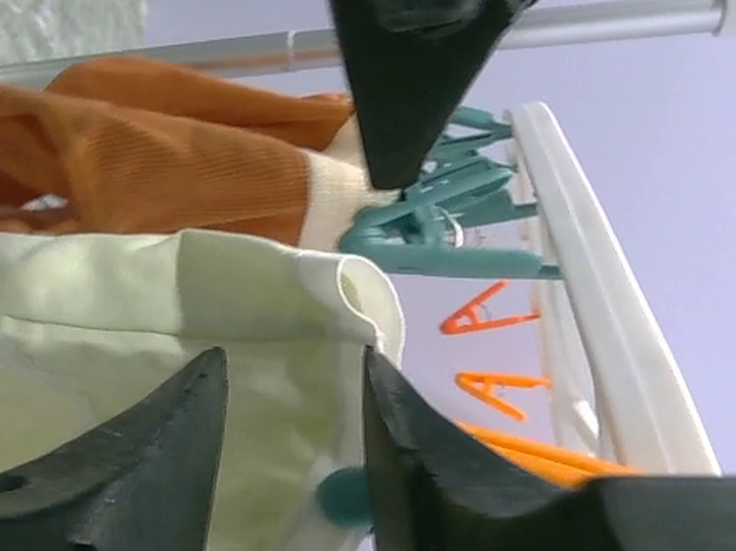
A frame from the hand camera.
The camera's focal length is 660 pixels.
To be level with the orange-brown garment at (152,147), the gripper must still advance 4 in.
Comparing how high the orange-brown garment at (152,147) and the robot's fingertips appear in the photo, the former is higher.
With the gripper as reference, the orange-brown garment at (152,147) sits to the left.
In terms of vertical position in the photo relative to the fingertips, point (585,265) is further up.
